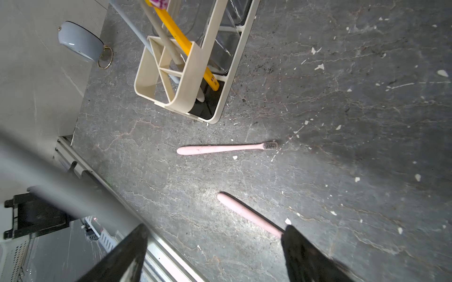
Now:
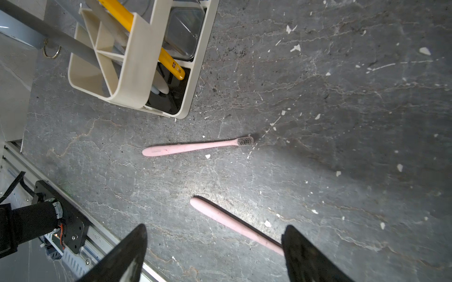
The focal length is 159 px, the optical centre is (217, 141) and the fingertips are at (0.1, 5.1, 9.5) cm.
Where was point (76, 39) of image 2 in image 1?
[143, 58]
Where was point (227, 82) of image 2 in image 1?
[256, 94]
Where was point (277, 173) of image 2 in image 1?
[299, 176]
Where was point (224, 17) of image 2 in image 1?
[256, 39]
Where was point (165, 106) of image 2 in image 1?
[196, 111]
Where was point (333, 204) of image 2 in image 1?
[351, 207]
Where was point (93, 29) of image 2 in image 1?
[157, 51]
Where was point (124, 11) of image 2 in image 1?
[186, 40]
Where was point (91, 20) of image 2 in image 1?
[156, 45]
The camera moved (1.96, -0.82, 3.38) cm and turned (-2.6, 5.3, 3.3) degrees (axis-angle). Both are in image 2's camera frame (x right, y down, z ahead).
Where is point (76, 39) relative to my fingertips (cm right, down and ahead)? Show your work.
Match in image 1: (143, 58)
Lens distortion: small
Corrected for the turn = (143, 58) rotated by (2.6, -5.3, -3.3) degrees = (117, 49)
Shift in x = 117 - 76 = 41 px
Pixels from centre = 117 - 217 = -100 px
Depth = (focal length * move right - pixels from centre * move ahead) / shift = (159 * 1.96 - (-100) * 3.38) / 41 = (311.64 - (-338)) / 41 = 649.64 / 41 = 15.8 cm
Right of the camera ~ -14.1 cm
Down from the camera ~ -9.5 cm
Offset = (right, down, depth) - fingertips = (-14.1, -9.5, 15.8) - (0.1, 5.1, 9.5) = (-14.2, -14.6, 6.3) cm
Would closing now pinch that exact spot? no
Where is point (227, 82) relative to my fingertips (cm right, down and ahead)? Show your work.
Match in image 1: (256, 94)
Lens distortion: small
Corrected for the turn = (256, 94) rotated by (2.6, -5.3, -3.3) degrees = (238, 85)
Shift in x = 238 - 227 = 11 px
Pixels from centre = 238 - 217 = 21 px
Depth = (focal length * move right - pixels from centre * move ahead) / shift = (159 * 1.96 - 21 * 3.38) / 11 = (311.64 - 70.98) / 11 = 240.66 / 11 = 21.9 cm
Right of the camera ~ 1.4 cm
Down from the camera ~ -7.6 cm
Offset = (right, down, depth) - fingertips = (1.4, -7.6, 21.9) - (0.1, 5.1, 9.5) = (1.3, -12.7, 12.4) cm
Would closing now pinch that exact spot? no
